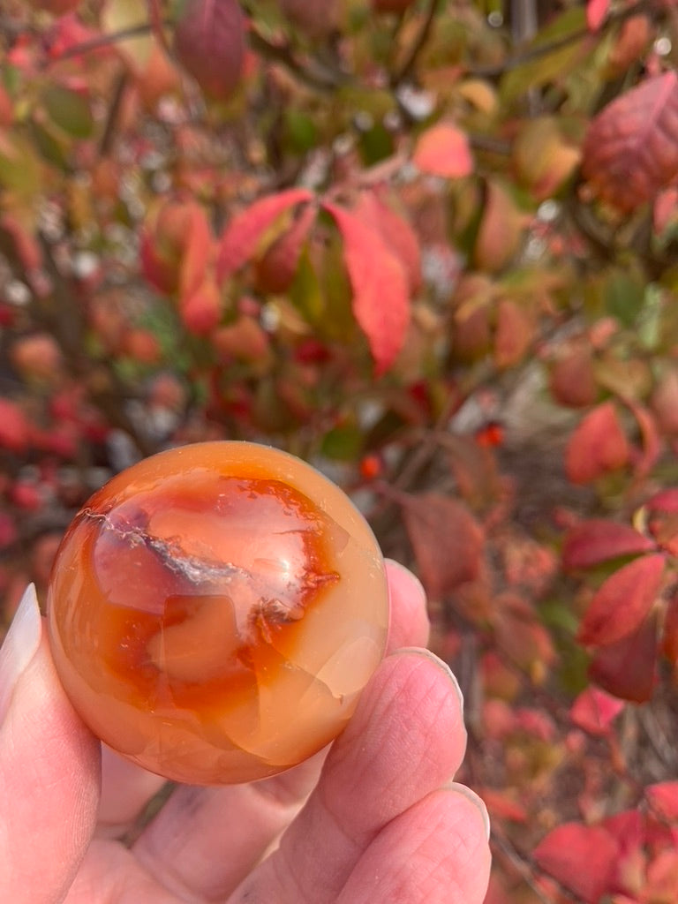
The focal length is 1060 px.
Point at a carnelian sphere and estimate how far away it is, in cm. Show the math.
Pixel: (218, 613)
Opposite edges: (117, 749), (318, 475)
Apparent span = √((318 − 117)² + (749 − 475)²) = 340 px
Physical span ≈ 4.8 cm
Depth = focal length × physical span / apparent span = 1060 × 4.8 / 340 = 15.0 cm
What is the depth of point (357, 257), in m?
0.191
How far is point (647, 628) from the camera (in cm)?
19.0
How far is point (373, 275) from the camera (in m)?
0.192
